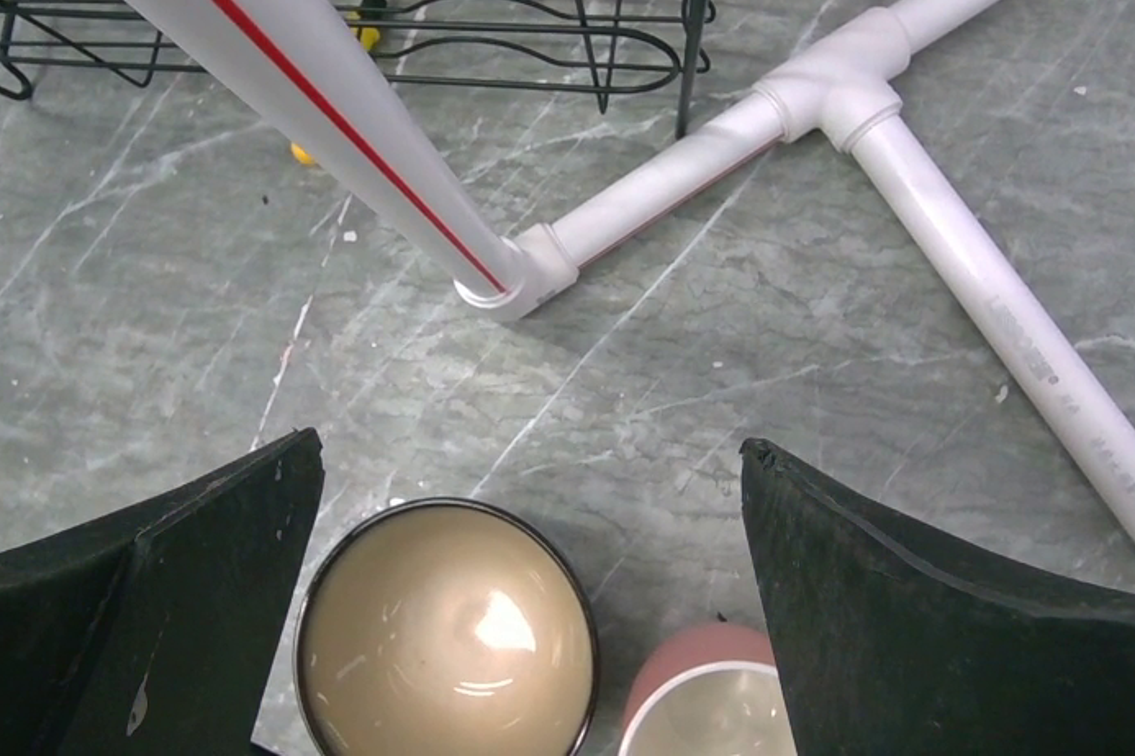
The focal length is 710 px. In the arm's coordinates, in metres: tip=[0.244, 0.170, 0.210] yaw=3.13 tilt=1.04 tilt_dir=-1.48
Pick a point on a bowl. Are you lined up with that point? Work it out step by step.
Bowl: pixel (446, 645)
Where the gripper would land if lowered straight down: (609, 464)
Gap right in the image ≈ -0.077 m
Gap up in the image ≈ -0.085 m
Image right, in the arm's axes = (cos(yaw), sin(yaw)) = (cos(3.13), sin(3.13)) = (-1.000, 0.012)
Image up, in the arm's axes = (-sin(yaw), cos(yaw)) = (-0.012, -1.000)
Move = gap right * image right + gap up * image up = -0.077 * (-1.000, 0.012) + (-0.085) * (-0.012, -1.000) = (0.078, 0.084) m
Target = tip + move = (0.244, 0.170) + (0.078, 0.084) = (0.322, 0.254) m
Length of the move = sqrt(0.078^2 + 0.084^2) = 0.115 m
Lined up (within 0.02 m)? 0.115 >= 0.02, so no
